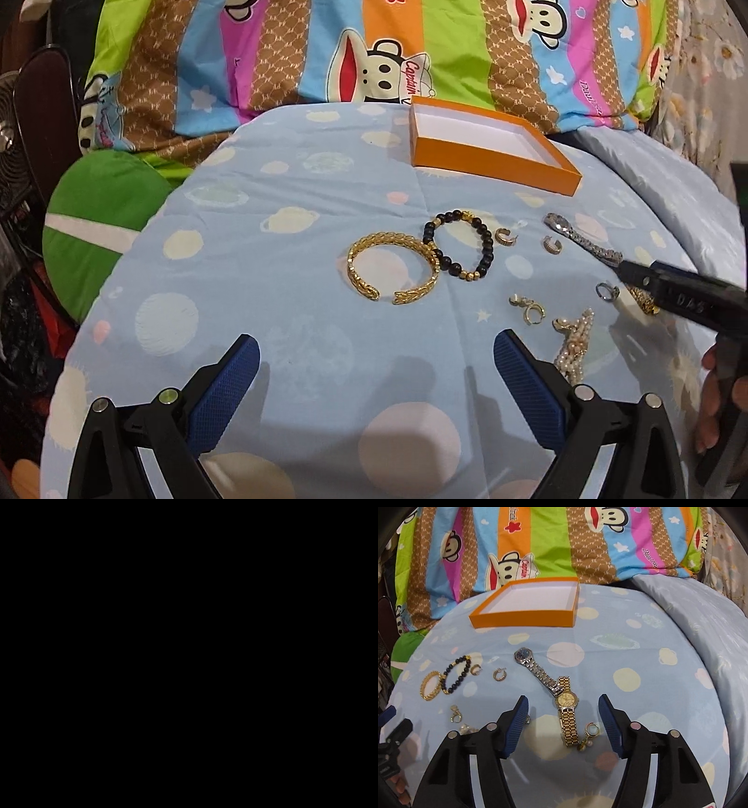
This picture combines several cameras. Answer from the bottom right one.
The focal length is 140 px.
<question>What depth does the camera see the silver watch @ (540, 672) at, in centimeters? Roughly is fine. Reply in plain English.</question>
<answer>The distance between the lens and the silver watch @ (540, 672) is 17 centimetres.</answer>
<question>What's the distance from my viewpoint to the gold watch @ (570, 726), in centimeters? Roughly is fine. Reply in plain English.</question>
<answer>From the viewpoint of this photo, the gold watch @ (570, 726) is 12 centimetres away.</answer>
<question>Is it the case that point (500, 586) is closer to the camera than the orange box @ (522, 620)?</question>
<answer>nope</answer>
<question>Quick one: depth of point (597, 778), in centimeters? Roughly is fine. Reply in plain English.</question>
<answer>The distance between the lens and point (597, 778) is 9 centimetres.</answer>
